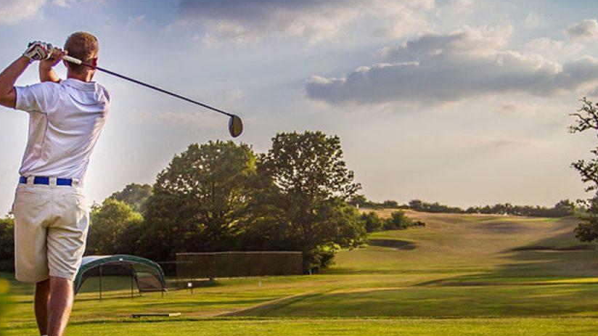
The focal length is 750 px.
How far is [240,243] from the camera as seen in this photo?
65096 mm

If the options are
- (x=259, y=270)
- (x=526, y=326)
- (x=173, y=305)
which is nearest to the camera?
(x=526, y=326)

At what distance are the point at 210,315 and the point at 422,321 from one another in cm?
991

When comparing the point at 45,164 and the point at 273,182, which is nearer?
the point at 45,164

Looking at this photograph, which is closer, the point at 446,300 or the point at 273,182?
the point at 446,300

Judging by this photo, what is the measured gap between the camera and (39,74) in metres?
5.09

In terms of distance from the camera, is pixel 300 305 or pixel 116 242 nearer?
pixel 300 305

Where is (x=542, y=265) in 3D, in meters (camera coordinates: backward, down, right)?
(-65.40, 8.47, 21.21)

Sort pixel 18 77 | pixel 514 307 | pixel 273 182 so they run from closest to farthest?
1. pixel 18 77
2. pixel 514 307
3. pixel 273 182

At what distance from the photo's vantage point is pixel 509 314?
22719mm

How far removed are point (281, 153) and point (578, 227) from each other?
85.3 ft

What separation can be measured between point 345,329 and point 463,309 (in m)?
12.7

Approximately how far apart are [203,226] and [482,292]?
129 ft

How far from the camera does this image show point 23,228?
4807mm

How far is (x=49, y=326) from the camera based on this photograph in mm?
4777

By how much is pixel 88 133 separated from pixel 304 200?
61.4 meters

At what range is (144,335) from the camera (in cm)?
1119

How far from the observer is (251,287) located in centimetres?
4641

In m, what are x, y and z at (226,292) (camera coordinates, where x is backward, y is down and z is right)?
(-42.20, 7.01, -4.08)

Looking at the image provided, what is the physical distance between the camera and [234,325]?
1448cm

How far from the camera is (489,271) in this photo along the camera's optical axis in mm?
58641

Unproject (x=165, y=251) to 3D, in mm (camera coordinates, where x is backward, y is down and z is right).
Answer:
(-66971, 7490, -11954)

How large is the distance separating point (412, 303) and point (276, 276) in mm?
31999
